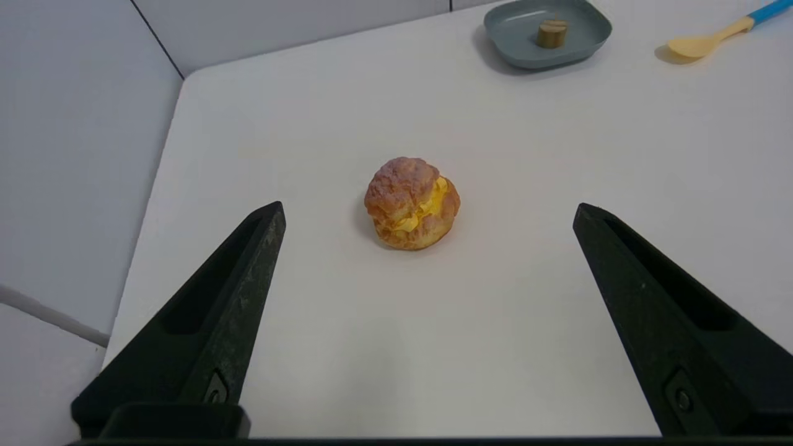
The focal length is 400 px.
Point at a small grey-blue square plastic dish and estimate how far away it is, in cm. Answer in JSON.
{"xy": [513, 19], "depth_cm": 51.9}
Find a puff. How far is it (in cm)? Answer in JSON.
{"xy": [411, 200], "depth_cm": 30.8}
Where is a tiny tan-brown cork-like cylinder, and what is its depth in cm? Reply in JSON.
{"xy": [552, 31], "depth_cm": 46.0}
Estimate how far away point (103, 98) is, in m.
0.395
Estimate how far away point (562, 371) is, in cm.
26.4
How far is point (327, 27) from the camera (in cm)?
55.4
